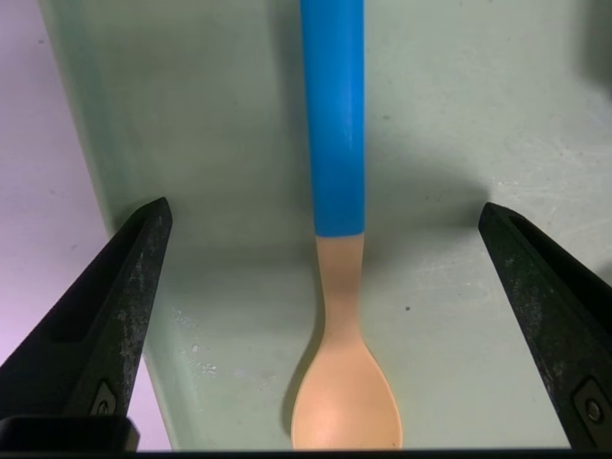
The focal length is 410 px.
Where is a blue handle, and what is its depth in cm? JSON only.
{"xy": [334, 196], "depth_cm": 10.9}
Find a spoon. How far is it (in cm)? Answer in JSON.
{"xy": [345, 408], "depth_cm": 15.0}
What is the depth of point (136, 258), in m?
0.10
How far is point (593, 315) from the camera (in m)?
0.08
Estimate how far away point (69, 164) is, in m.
0.12
